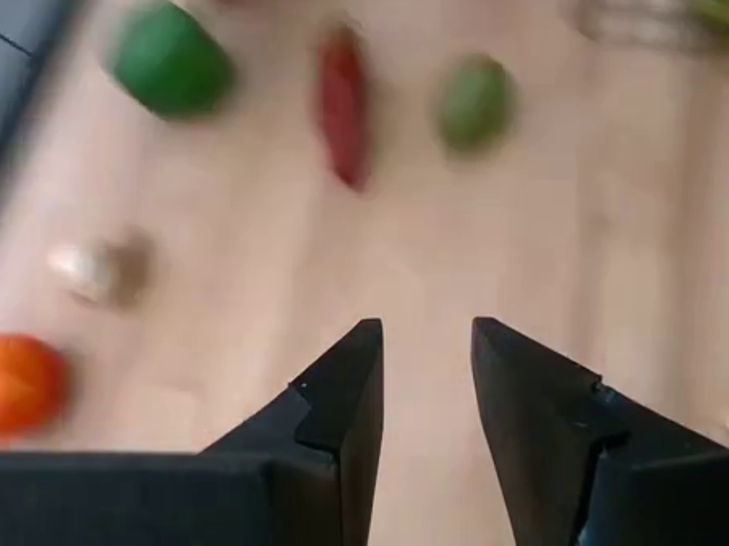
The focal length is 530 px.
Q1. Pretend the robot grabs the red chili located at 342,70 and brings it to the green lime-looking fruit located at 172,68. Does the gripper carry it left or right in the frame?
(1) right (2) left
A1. 2

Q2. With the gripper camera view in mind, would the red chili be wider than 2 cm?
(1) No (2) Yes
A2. 2

